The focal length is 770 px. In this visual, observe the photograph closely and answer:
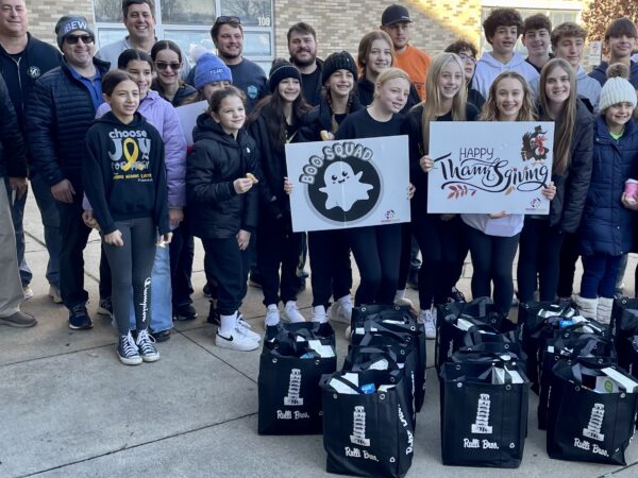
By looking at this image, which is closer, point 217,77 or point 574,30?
point 217,77

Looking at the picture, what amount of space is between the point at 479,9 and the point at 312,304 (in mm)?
13281

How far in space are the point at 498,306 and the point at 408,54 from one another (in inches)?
111

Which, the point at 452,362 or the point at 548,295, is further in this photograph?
the point at 548,295

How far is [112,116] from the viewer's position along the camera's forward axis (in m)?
4.46

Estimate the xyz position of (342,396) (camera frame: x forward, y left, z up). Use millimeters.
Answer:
(3277, -103, -671)

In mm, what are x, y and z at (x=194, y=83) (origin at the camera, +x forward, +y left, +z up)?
(5374, 851, 1069)

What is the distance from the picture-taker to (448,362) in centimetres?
353

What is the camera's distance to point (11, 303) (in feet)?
17.4

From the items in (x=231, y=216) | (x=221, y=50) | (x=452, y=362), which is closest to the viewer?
(x=452, y=362)

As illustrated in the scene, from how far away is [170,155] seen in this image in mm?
4790

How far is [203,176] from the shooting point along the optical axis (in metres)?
4.59

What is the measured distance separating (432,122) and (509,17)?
1749 millimetres

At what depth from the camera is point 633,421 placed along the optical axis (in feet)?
11.0

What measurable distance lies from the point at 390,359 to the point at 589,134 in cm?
218

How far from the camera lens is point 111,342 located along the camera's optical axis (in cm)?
505

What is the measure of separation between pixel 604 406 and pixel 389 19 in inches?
161

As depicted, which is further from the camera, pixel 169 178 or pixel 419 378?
pixel 169 178

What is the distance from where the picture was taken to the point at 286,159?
185 inches

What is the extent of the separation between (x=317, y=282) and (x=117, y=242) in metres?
1.34

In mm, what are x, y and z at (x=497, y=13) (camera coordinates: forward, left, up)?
(5869, -1377, 1749)

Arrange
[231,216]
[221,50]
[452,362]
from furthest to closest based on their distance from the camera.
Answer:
[221,50], [231,216], [452,362]

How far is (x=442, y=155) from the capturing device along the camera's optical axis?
4.68 meters
